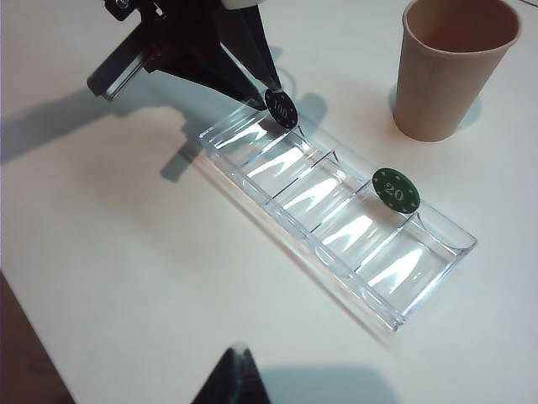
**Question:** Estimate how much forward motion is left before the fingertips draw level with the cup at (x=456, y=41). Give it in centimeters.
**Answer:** 25.1 centimetres

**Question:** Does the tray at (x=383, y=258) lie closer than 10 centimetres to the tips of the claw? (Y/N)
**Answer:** N

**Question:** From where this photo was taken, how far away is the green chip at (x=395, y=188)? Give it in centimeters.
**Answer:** 26.9 centimetres

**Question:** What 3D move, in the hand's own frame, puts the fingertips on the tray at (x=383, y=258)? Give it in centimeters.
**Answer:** 8.3 centimetres to the right, 9.4 centimetres down, 14.8 centimetres forward

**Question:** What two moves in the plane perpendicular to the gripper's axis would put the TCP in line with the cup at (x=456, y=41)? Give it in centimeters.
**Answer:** 14.2 centimetres to the right, 3.2 centimetres up

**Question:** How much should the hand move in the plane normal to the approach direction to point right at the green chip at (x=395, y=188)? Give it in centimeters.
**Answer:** 9.1 centimetres to the right, 5.2 centimetres down

